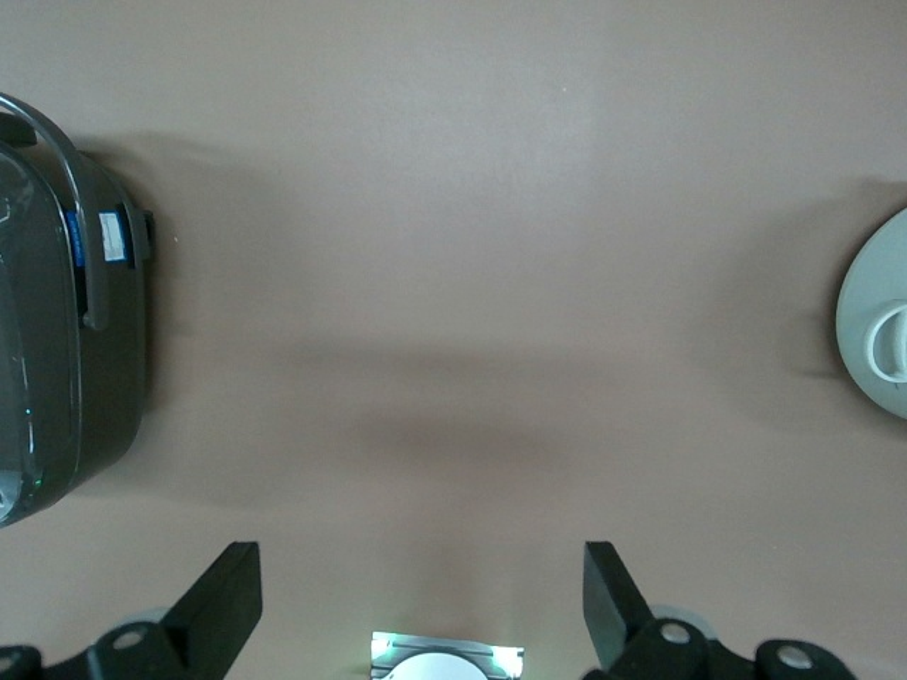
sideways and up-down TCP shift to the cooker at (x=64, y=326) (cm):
left by 32, up by 5
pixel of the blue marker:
Blue marker not visible
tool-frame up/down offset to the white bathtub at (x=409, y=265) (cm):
White bathtub not found
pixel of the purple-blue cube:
Not in this picture
